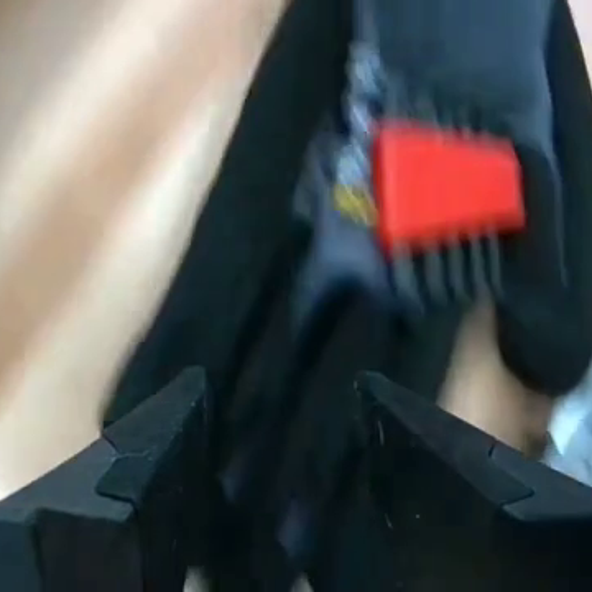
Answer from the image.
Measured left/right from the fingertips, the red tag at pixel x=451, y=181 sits 4cm to the right.
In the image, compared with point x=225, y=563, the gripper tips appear higher.
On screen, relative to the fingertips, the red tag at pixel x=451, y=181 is higher.
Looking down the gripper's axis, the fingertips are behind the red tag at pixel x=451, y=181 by 3cm.
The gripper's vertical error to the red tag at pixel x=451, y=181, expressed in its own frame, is 4cm up.
